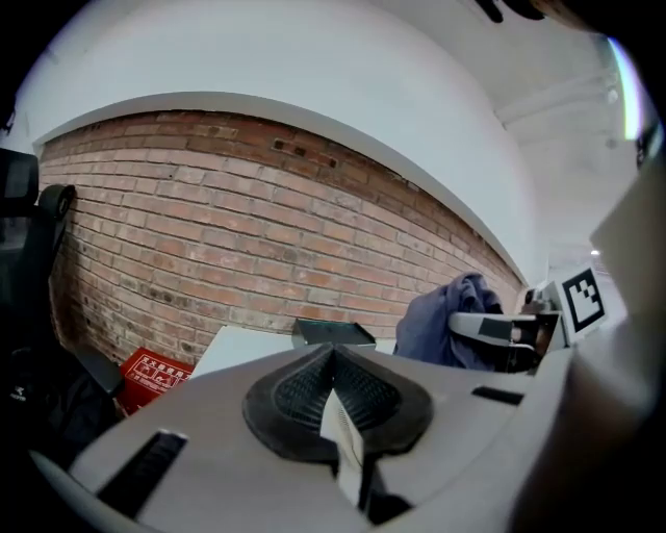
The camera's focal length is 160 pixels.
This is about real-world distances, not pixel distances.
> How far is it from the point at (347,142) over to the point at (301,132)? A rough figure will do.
~17 cm
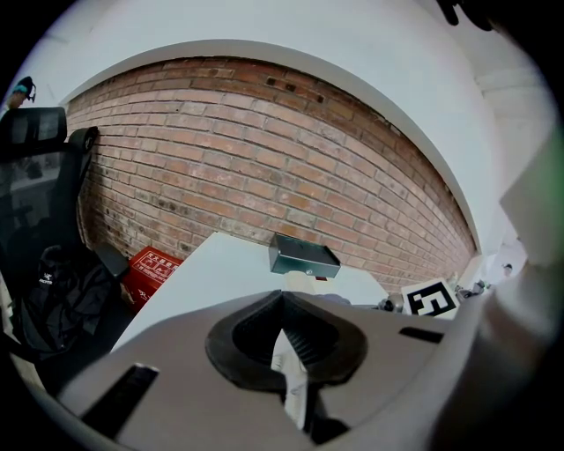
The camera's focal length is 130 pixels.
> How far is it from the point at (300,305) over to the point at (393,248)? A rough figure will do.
~81 cm
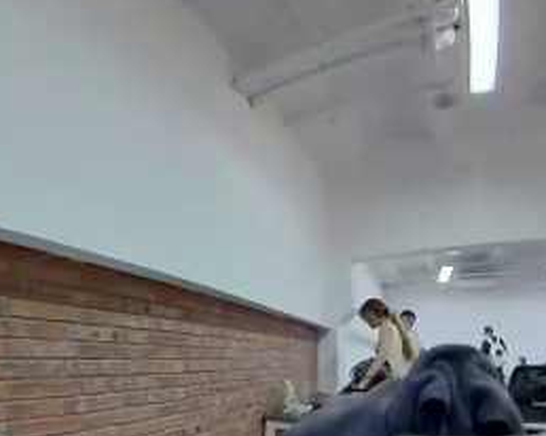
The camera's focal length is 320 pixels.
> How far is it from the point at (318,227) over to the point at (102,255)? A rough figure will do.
~253 cm
